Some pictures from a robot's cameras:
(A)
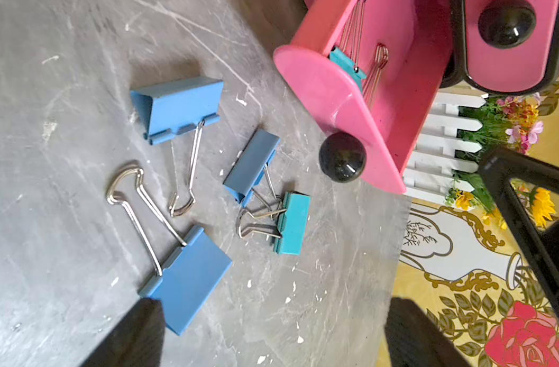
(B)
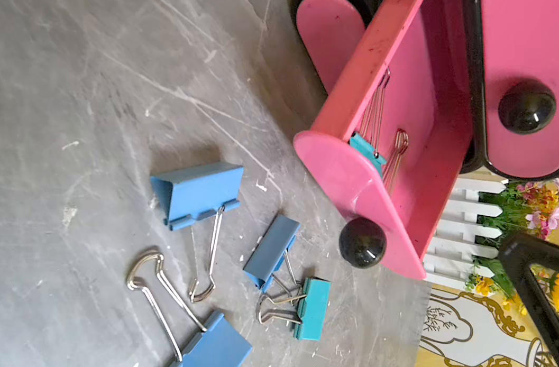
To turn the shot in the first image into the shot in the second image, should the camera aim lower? no
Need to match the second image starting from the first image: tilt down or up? up
